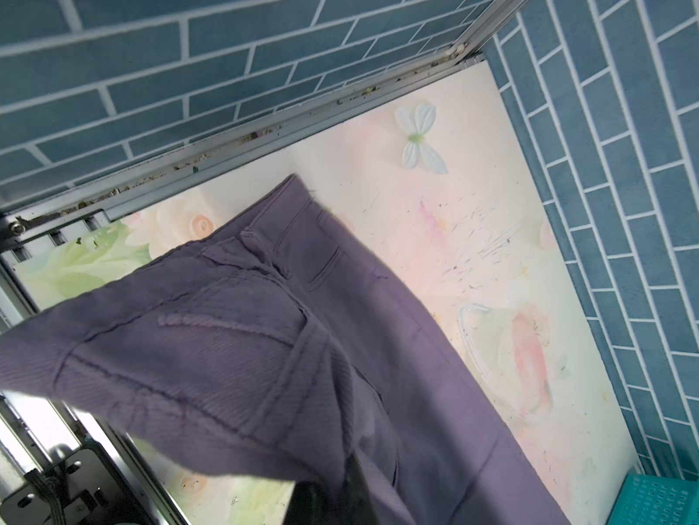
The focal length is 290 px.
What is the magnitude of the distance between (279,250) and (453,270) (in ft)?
0.90

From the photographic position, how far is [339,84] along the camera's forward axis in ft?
1.31

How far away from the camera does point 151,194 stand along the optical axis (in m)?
0.29

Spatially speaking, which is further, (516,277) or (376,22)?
(516,277)

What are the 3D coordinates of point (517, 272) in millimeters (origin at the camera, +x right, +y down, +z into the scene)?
(292, 18, 533)

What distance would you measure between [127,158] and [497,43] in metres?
0.59

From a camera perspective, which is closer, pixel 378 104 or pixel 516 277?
pixel 378 104

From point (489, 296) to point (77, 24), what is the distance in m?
0.54

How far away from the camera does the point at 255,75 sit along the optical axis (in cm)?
30.7

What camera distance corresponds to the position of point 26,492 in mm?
204

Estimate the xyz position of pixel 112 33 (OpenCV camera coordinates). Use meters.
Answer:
(-0.156, -0.140, 0.188)

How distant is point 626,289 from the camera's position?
1.810 feet

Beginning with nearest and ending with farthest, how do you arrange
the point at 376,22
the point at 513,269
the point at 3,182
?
the point at 3,182, the point at 376,22, the point at 513,269

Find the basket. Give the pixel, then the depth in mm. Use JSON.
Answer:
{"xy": [668, 499], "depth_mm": 526}

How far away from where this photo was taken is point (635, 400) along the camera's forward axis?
63.1 centimetres

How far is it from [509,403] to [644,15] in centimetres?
53.2

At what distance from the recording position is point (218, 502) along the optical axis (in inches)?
11.13

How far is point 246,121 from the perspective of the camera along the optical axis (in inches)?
13.99
